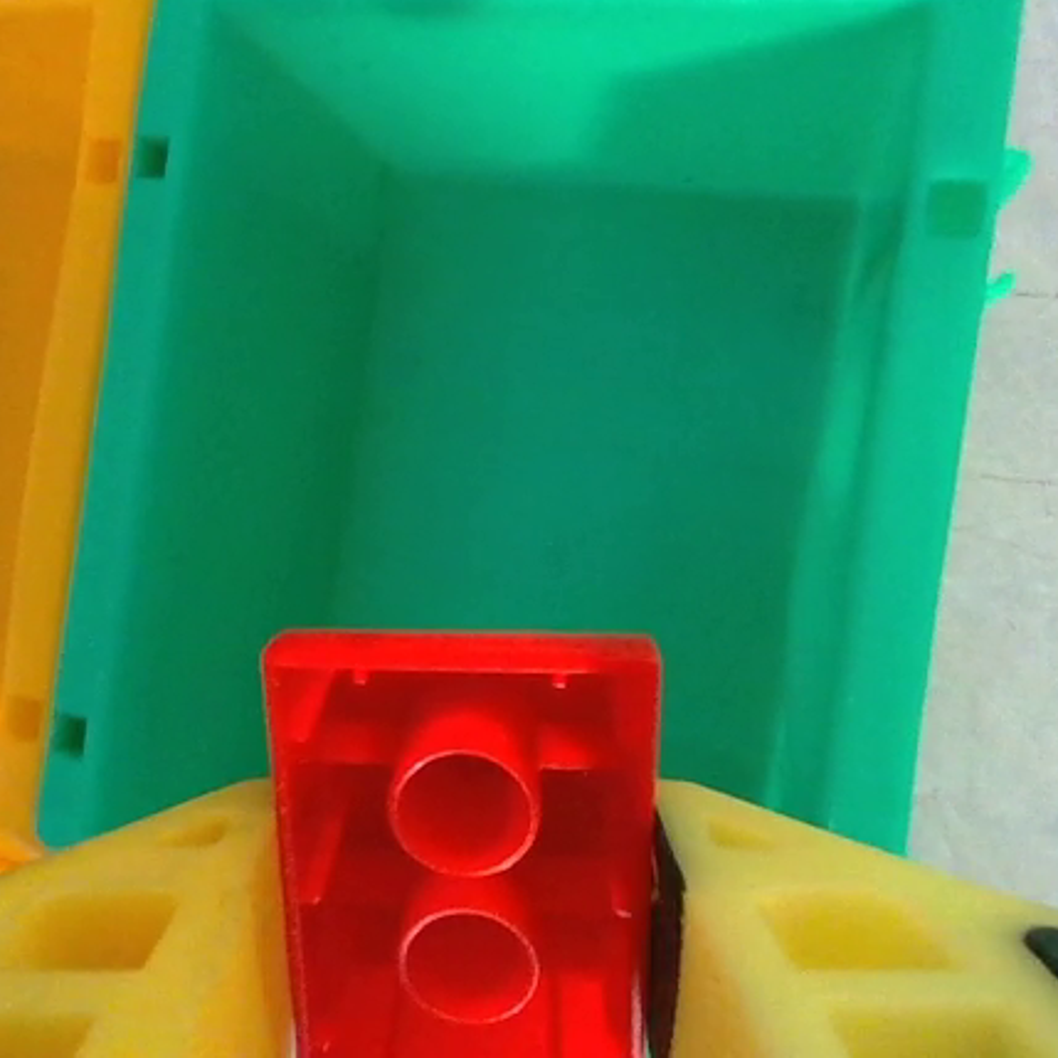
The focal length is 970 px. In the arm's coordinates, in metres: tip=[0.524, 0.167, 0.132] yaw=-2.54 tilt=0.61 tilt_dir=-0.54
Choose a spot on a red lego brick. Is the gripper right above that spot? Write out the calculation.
Red lego brick: at (459, 861)
Spot straight below the gripper: (467, 834)
Error right in the picture ≈ 0.003 m
Error up in the picture ≈ 0.002 m
Picture right, in the arm's axes = (cos(yaw), sin(yaw)) = (cos(-2.54), sin(-2.54)) = (-0.824, -0.566)
Picture up, in the arm's axes = (-sin(yaw), cos(yaw)) = (0.566, -0.824)
Move = error right × picture right + error up × picture up = 0.003 × (-0.824, -0.566) + 0.002 × (0.566, -0.824) = (-0.001, -0.003) m
Target = tip + move = (0.524, 0.167) + (-0.001, -0.003) = (0.523, 0.164) m
Length of the move = √((-0.001)² + (-0.003)²) = 0.003 m
Lined up (within 0.02 m)? 0.003 < 0.02, so yes
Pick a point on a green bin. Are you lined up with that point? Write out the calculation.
Green bin: at (255, 418)
Spot straight below the gripper: (467, 834)
Error right in the picture ≈ -0.058 m
Error up in the picture ≈ 0.052 m
Picture right, in the arm's axes = (cos(yaw), sin(yaw)) = (cos(-2.54), sin(-2.54)) = (-0.824, -0.566)
Picture up, in the arm's axes = (-sin(yaw), cos(yaw)) = (0.566, -0.824)
Move = error right × picture right + error up × picture up = -0.058 × (-0.824, -0.566) + 0.052 × (0.566, -0.824) = (0.077, -0.010) m
Target = tip + move = (0.524, 0.167) + (0.077, -0.010) = (0.601, 0.157) m
Length of the move = √(0.077² + (-0.010)²) = 0.078 m
Lined up (within 0.02 m)? 0.078 ≥ 0.02, so no
